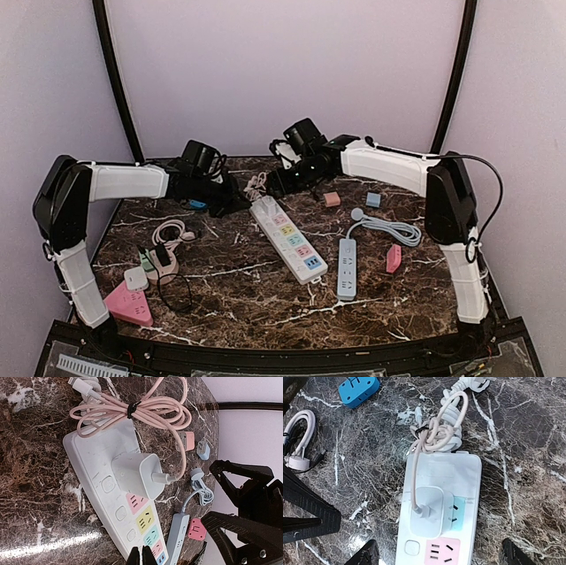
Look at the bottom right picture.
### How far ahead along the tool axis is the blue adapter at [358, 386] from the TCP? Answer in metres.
0.226 m in the pointing direction.

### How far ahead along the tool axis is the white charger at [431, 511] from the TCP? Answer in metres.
0.048 m in the pointing direction.

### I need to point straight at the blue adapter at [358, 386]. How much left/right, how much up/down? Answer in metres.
Move 0.124 m left and 0.063 m up.

